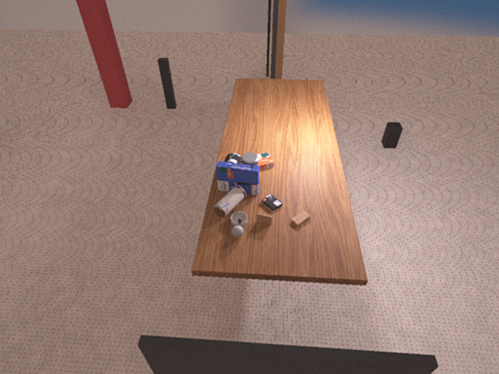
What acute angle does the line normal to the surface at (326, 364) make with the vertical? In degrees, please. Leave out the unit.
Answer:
90
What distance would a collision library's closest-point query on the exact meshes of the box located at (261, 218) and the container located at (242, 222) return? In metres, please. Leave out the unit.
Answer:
0.035
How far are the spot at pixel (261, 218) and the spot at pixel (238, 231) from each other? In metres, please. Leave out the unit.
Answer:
0.104
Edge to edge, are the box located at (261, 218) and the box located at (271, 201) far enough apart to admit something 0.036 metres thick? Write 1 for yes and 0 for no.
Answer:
1
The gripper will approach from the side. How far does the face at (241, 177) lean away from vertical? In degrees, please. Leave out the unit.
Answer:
0
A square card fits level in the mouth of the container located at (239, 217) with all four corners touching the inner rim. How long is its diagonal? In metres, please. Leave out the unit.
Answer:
0.054
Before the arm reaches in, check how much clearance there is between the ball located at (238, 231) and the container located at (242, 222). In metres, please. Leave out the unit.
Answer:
0.012
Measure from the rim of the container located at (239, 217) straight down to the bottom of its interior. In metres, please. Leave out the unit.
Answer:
0.020
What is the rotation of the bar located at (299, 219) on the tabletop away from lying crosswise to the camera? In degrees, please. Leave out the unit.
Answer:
39
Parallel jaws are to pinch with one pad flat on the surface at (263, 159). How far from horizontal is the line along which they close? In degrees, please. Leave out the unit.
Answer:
90
